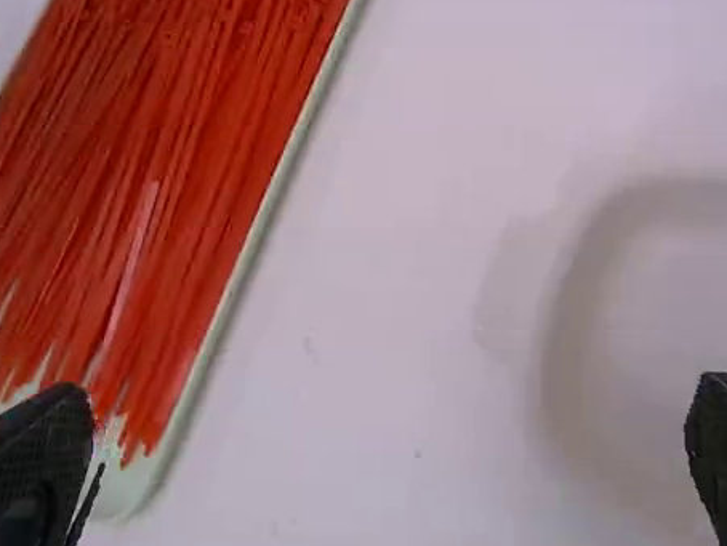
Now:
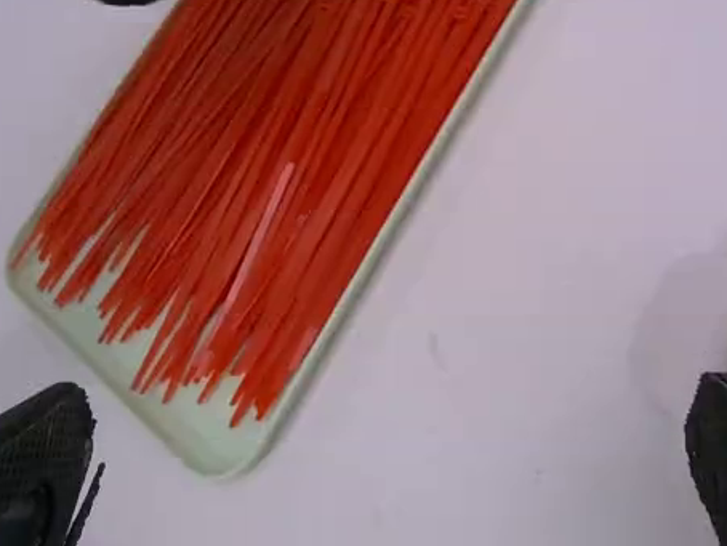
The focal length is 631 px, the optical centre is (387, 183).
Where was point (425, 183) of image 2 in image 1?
[284, 191]
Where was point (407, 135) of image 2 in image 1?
[260, 147]
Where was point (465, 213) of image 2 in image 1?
[324, 214]
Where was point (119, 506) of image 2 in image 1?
out of view
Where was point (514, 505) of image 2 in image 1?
[399, 484]
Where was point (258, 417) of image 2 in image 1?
[146, 452]
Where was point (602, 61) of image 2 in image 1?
[433, 50]
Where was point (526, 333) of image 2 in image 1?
[391, 319]
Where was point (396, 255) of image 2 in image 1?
[264, 265]
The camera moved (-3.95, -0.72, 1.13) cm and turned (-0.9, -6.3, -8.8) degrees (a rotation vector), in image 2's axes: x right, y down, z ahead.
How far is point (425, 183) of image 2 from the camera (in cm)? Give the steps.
In image 1: (284, 191)
Lens distortion: small
With the camera's turn undone = (284, 191) rotated by (0.9, 6.3, 8.8) degrees = (355, 171)
Parallax in x = 355 - 425 = -70 px
Pixels from centre = 355 - 387 = -32 px
Depth = (focal length * move right - pixels from centre * move ahead) / parallax = (631 * (-3.95) - (-32) * 1.13) / (-70) = (-2492.45 - (-36.16)) / (-70) = -2456.29 / (-70) = 35.1 cm
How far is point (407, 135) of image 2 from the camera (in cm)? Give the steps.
In image 1: (260, 147)
Lens distortion: small
With the camera's turn undone = (260, 147) rotated by (0.9, 6.3, 8.8) degrees = (338, 124)
Parallax in x = 338 - 407 = -69 px
Pixels from centre = 338 - 387 = -49 px
Depth = (focal length * move right - pixels from centre * move ahead) / parallax = (631 * (-3.95) - (-49) * 1.13) / (-69) = (-2492.45 - (-55.37)) / (-69) = -2437.08 / (-69) = 35.3 cm
